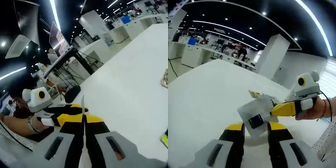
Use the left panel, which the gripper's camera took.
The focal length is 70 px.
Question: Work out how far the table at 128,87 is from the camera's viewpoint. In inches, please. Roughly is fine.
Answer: 7

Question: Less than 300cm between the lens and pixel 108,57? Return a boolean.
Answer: True

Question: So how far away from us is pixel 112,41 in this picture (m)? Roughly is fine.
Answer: 3.67

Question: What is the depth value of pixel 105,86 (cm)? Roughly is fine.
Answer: 25

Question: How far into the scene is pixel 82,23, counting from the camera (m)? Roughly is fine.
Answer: 3.82

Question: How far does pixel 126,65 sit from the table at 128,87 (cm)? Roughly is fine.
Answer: 11

